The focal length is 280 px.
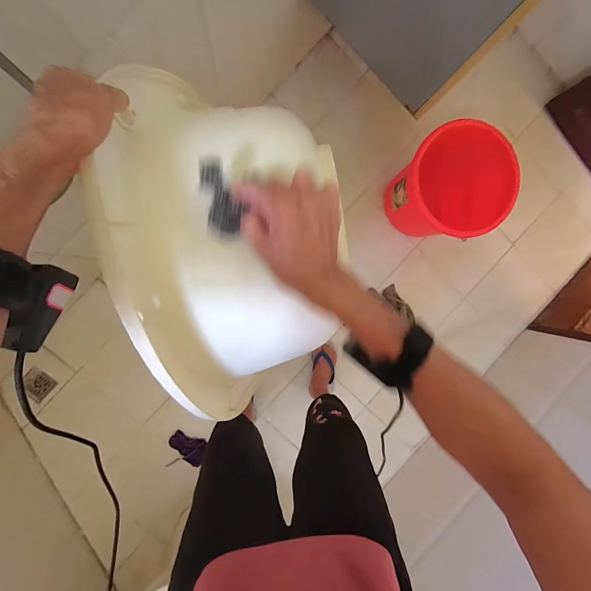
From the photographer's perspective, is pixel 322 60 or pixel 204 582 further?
pixel 322 60

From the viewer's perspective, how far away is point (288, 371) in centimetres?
111.7

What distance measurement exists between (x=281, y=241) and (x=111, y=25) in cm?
49.7

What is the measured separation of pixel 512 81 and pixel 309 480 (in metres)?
1.454

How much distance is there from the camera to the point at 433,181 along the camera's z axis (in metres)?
0.995

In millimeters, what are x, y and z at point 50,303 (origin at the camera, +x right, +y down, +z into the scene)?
(-198, 6, 230)

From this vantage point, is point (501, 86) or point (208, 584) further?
point (501, 86)

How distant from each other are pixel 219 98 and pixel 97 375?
102.8cm

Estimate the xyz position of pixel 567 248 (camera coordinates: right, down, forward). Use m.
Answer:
(1.151, -0.200, 1.201)

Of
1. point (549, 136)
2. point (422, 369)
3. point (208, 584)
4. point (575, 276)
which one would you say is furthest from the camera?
point (575, 276)

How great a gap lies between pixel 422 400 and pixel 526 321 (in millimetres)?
1236

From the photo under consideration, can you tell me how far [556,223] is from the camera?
1.177 metres

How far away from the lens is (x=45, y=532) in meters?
0.964

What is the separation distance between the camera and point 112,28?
0.444 m

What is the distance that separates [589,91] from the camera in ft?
3.298

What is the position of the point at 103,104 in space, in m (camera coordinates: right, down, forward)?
(-0.162, -0.161, 0.240)

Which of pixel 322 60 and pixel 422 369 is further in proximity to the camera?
pixel 322 60

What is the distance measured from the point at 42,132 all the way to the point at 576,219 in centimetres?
168.8

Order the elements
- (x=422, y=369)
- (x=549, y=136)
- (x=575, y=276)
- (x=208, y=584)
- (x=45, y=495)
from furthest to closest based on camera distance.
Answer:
(x=575, y=276) > (x=549, y=136) > (x=45, y=495) > (x=208, y=584) > (x=422, y=369)

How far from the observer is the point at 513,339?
3.770 feet

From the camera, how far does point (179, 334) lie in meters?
0.353

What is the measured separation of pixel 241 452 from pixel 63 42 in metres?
0.778

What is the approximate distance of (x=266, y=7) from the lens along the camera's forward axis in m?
0.840
